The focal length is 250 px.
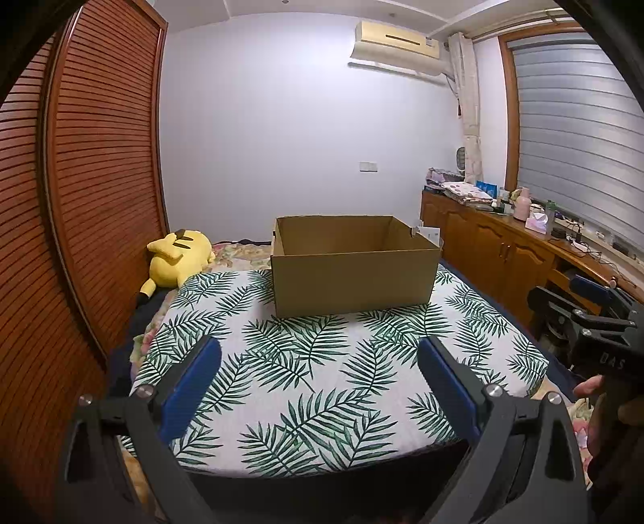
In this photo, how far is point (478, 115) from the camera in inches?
61.63

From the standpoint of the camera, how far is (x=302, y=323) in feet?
1.366

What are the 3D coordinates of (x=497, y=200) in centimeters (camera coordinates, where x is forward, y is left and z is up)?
(155.2, -141.8, 53.6)

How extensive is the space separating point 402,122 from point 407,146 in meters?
0.238

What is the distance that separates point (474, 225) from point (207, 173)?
2.188 metres

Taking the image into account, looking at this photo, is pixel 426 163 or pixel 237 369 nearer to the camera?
pixel 237 369

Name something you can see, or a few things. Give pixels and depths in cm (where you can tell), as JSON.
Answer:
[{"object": "louvred wardrobe", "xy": [92, 181]}, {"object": "leaf-print cloth", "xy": [322, 383], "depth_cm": 30.4}]

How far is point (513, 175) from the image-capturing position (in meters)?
1.448

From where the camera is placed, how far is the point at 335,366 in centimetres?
33.1

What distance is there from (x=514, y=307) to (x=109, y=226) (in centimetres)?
210.6

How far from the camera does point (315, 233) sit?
0.608 meters

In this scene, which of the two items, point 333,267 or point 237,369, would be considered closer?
point 237,369

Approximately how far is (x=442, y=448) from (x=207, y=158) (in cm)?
225.4

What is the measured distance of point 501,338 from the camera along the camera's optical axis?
0.357 metres

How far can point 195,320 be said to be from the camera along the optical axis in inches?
16.15

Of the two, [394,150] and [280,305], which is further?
[394,150]

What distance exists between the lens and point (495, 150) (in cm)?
154.2

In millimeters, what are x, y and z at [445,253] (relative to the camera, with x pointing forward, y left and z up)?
(1997, -1113, 127)
